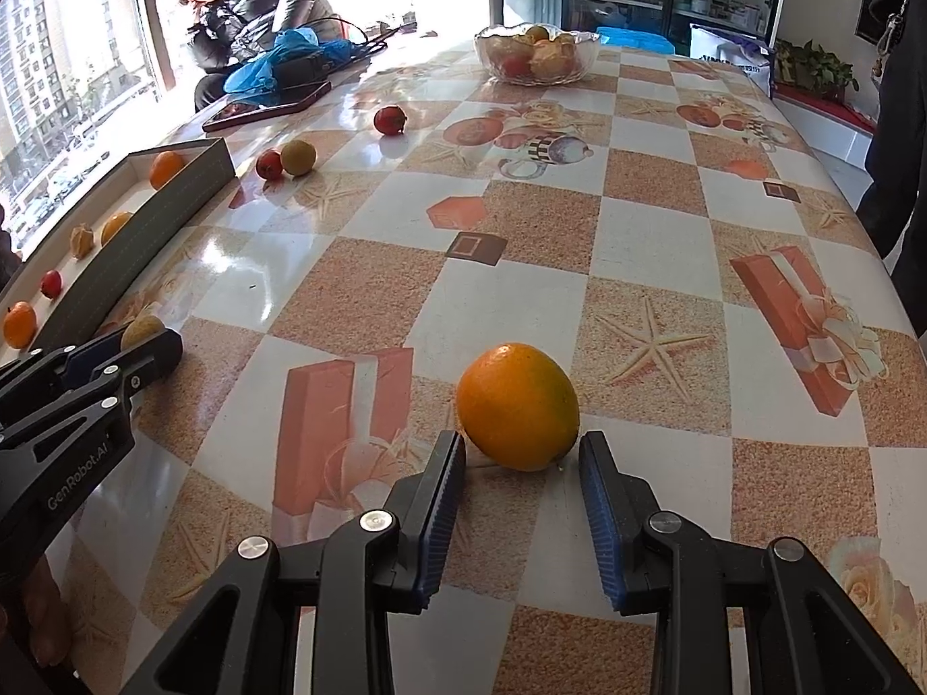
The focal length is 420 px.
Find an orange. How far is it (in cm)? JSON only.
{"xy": [518, 412], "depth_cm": 10.4}
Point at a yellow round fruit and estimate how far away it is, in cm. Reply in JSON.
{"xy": [298, 154], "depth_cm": 22.8}
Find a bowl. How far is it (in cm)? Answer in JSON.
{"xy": [559, 60], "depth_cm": 30.6}
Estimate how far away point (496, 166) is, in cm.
23.5
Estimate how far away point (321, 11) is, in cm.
98.4
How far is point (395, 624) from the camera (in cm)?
9.3
